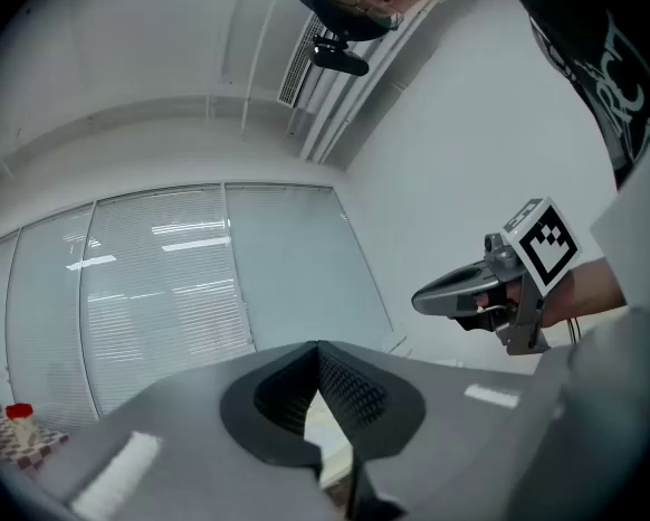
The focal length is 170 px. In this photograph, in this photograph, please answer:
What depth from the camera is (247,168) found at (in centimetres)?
128.7

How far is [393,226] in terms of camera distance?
1.437 m

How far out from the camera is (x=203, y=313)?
2.562 feet

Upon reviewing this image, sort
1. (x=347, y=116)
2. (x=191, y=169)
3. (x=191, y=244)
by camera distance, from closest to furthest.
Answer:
(x=191, y=244)
(x=191, y=169)
(x=347, y=116)

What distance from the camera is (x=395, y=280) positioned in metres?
1.422

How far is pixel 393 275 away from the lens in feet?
4.731

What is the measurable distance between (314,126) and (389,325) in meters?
2.004

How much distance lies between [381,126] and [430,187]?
2.968 feet

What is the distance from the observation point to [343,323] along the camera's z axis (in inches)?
45.33

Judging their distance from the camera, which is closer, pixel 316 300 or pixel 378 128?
pixel 316 300

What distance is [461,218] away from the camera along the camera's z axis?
98.4 cm

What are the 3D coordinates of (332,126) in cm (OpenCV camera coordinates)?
(8.2, -138.3, 147.9)

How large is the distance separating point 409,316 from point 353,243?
2.660 ft

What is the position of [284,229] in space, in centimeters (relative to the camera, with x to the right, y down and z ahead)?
(-30.8, -23.4, 124.1)

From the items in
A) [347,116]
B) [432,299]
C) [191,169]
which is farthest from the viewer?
[347,116]

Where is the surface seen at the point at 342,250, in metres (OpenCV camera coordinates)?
(0.146, -0.081, 1.413)

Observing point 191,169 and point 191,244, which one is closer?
point 191,244

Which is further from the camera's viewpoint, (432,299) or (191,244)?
(191,244)

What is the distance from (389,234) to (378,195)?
0.416m

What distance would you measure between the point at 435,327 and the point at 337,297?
0.805m

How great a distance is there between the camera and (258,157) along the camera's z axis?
55.11 inches

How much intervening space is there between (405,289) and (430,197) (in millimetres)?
772

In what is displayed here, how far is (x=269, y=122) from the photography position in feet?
5.664
